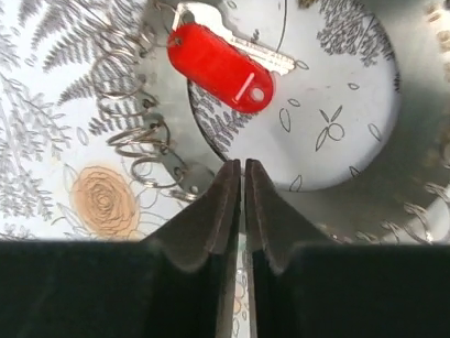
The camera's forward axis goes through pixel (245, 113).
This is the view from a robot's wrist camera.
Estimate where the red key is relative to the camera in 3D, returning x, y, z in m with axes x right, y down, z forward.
-0.019, -0.024, 0.176
